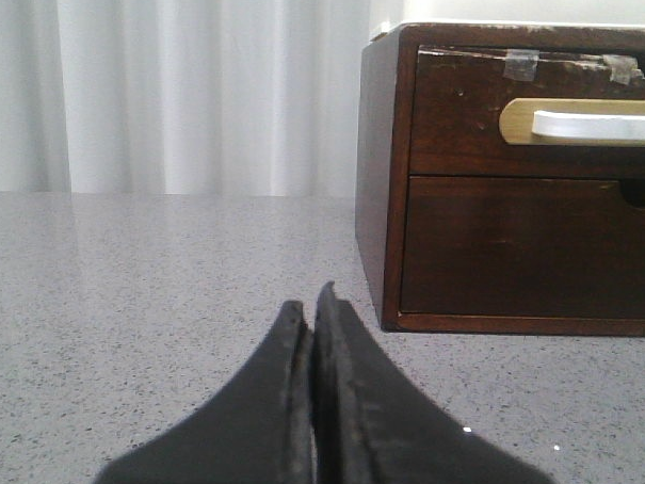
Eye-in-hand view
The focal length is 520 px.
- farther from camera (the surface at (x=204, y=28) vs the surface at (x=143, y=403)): The surface at (x=204, y=28)
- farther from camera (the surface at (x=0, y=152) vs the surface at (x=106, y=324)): The surface at (x=0, y=152)
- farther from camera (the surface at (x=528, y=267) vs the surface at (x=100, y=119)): The surface at (x=100, y=119)
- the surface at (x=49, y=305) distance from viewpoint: 41.8 cm
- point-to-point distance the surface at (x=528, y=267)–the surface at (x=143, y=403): 26.5 cm
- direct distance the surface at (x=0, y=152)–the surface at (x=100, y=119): 16.8 cm
